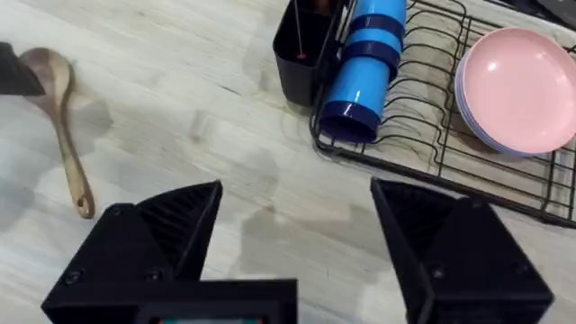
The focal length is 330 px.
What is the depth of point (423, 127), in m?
0.48
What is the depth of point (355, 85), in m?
0.39
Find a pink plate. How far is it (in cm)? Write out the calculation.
Pixel: (517, 89)
Edges: (515, 27), (515, 155)
Size in pixels = 155 − 27 = 128 px
Physical size ≈ 17.8 cm
Distance = focal length × physical size / size in pixels = 330 × 17.8 / 128 = 45.9 cm
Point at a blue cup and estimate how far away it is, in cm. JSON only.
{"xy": [360, 67], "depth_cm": 39.8}
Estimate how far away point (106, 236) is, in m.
0.14
